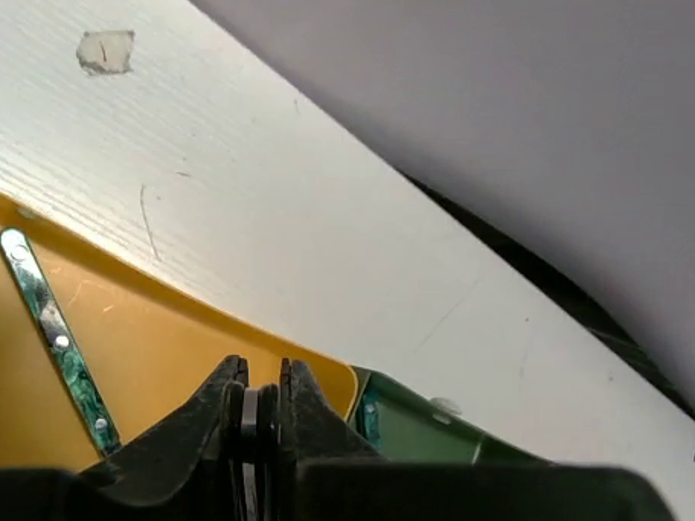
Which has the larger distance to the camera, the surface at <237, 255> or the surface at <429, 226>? surface at <429, 226>
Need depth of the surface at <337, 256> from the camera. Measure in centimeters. 38.5
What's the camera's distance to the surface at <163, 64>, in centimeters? 31.6
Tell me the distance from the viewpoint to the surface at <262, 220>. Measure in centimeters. 35.1
